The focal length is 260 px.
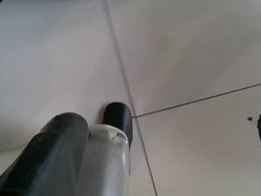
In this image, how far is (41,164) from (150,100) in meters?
0.569

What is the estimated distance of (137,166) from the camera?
63.5cm

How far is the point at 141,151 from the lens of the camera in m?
0.629

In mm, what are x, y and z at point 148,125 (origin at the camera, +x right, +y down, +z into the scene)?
(43, 65, 629)

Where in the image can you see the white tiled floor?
[215, 34]

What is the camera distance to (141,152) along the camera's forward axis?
2.065 feet

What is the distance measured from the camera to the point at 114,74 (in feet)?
2.080

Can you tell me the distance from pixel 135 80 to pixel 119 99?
61mm

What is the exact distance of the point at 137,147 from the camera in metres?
0.629

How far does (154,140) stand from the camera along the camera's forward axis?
63.0 centimetres

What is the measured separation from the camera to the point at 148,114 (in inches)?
24.84

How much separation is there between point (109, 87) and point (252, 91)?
1.143 feet

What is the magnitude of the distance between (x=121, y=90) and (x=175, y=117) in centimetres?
14.5

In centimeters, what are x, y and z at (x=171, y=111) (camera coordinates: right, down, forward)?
(10.0, 3.4, 62.8)

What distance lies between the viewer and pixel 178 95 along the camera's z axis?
62.8cm
